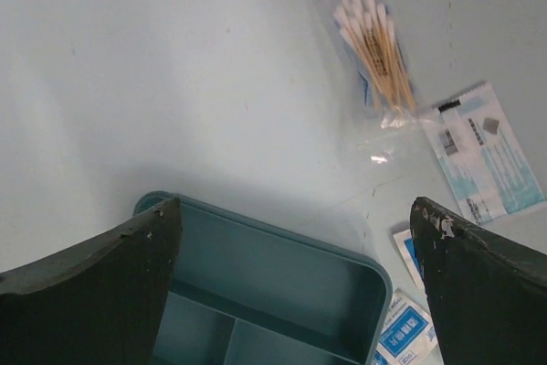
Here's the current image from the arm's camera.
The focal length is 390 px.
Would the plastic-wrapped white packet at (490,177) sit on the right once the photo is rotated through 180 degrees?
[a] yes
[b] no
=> [b]
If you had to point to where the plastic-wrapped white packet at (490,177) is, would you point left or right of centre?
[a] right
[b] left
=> [a]
